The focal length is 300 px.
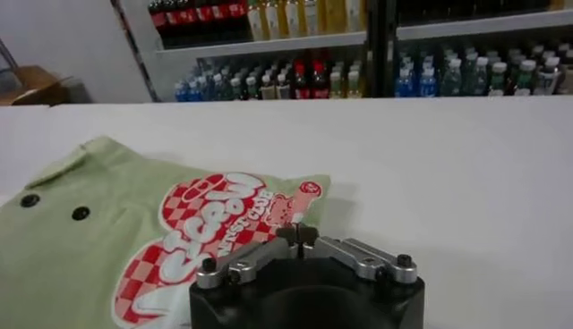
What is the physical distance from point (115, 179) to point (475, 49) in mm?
1277

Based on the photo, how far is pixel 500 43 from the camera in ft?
3.659

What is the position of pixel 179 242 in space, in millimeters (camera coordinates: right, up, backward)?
(-96, -65, -256)

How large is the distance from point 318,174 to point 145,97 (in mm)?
2328

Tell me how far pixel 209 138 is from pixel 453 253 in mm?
318

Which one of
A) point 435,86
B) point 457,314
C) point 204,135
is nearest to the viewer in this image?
point 457,314

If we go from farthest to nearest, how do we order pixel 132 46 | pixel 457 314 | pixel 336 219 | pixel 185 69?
pixel 185 69, pixel 132 46, pixel 336 219, pixel 457 314

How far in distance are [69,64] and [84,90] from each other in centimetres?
21.1

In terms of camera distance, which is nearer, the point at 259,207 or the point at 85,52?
the point at 259,207

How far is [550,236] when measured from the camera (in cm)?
21.1

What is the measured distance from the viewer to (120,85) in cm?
225.3

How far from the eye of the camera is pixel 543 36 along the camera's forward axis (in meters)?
1.071

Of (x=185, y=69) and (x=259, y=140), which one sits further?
(x=185, y=69)

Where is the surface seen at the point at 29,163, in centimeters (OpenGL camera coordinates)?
(-38.4, 0.7, -43.3)

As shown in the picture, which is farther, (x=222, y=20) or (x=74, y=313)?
(x=222, y=20)

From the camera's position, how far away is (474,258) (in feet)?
0.676

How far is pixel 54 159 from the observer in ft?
1.419

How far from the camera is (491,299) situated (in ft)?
0.599

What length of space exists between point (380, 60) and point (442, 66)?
26.5 cm

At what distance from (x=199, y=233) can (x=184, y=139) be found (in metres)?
0.196

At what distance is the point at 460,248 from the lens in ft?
0.703

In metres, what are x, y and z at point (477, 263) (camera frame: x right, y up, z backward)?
(0.130, -0.066, -0.203)

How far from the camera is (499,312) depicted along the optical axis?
0.176m
